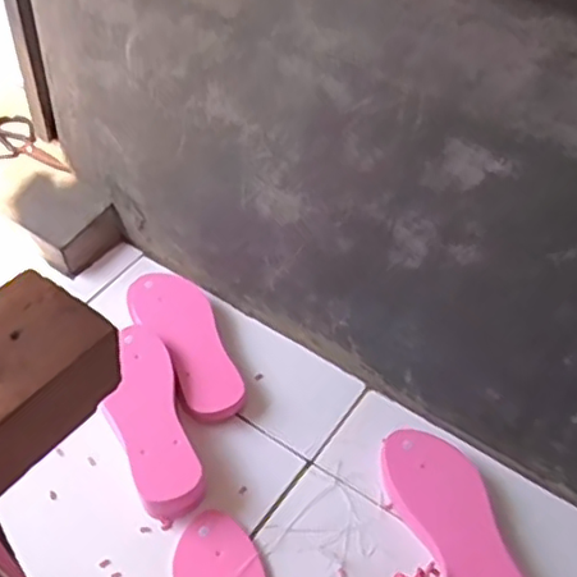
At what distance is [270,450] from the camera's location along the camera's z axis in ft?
2.942

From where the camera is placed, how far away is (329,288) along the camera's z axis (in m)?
0.906

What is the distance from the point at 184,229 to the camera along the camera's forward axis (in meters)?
1.023

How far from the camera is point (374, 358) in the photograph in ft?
3.067

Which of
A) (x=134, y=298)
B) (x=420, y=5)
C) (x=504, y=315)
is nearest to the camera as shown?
(x=420, y=5)

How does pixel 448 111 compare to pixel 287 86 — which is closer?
pixel 448 111

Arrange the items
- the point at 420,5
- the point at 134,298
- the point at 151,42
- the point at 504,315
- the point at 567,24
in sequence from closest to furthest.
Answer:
the point at 567,24, the point at 420,5, the point at 504,315, the point at 151,42, the point at 134,298

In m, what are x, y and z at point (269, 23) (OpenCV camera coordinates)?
(-0.019, -0.255, 0.730)

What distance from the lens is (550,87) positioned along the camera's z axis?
598 mm

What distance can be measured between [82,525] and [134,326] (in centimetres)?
25.7

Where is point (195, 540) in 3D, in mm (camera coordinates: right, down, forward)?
(-102, 274, 804)

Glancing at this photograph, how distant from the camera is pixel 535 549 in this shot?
0.818 metres

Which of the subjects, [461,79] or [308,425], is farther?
[308,425]

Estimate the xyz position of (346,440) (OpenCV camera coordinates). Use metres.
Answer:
(0.069, 0.184, 0.905)

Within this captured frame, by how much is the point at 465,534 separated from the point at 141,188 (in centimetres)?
60.1

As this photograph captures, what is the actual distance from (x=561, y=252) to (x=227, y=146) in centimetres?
38.5

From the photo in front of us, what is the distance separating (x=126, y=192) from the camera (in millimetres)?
1052

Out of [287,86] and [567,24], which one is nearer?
[567,24]

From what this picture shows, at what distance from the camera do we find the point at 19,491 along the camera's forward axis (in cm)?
84.1

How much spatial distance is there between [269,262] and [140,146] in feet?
0.750

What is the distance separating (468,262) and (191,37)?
1.223 feet

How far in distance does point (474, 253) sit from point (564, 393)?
173mm

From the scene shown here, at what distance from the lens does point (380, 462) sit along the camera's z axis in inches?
34.72
